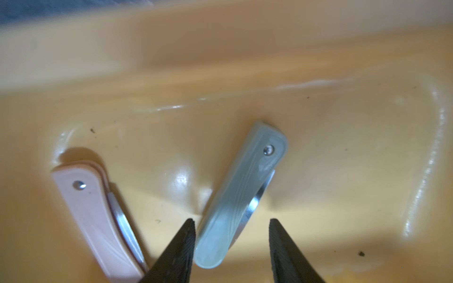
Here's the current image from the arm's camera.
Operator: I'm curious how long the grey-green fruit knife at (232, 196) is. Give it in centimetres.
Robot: 9.6 centimetres, roughly.
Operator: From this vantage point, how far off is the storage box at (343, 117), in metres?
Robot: It's about 0.092 metres away.
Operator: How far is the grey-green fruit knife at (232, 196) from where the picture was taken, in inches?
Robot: Close to 3.7 inches.
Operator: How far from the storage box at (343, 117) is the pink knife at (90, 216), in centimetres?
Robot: Just about 16.0 centimetres.
